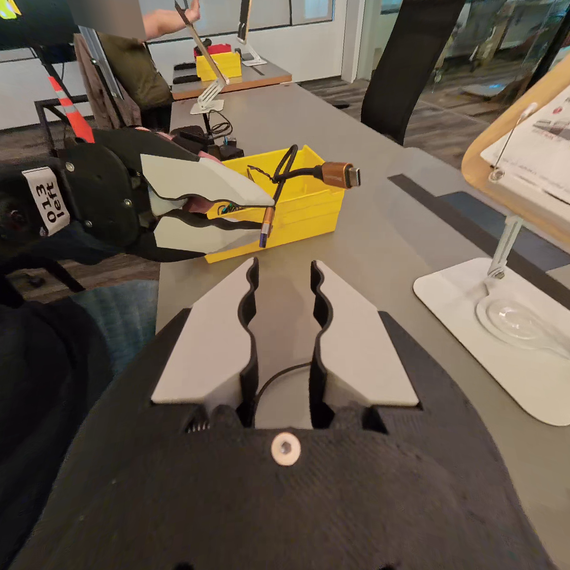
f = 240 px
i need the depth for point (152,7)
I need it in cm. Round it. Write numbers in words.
three hundred twenty-five centimetres
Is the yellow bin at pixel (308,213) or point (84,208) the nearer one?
point (84,208)
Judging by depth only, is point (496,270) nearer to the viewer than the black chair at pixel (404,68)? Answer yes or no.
yes
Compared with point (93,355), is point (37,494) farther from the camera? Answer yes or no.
no
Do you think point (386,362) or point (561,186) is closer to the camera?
point (386,362)
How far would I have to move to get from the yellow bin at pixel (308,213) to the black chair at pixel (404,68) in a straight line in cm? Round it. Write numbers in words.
one hundred ten centimetres
